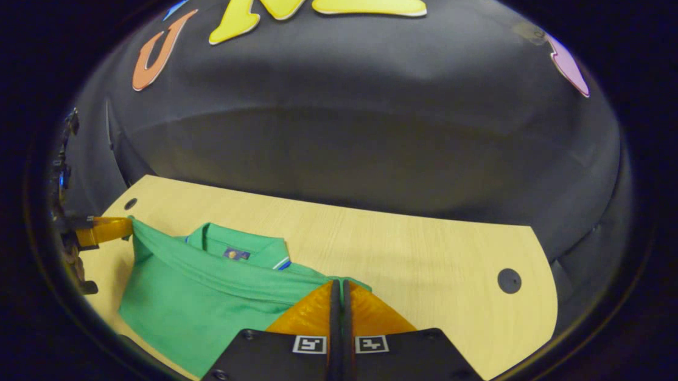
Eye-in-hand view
### How far from the camera would you say the shirt at (191, 304) is (centimetres)?
15.0 cm

### How much further from the lens than the spot at pixel (431, 269) is the spot at pixel (308, 214) (centimetres)?
10.0 cm

### is the spot at pixel (359, 302) further away than 20 cm from cam
Reply YES or NO.
NO

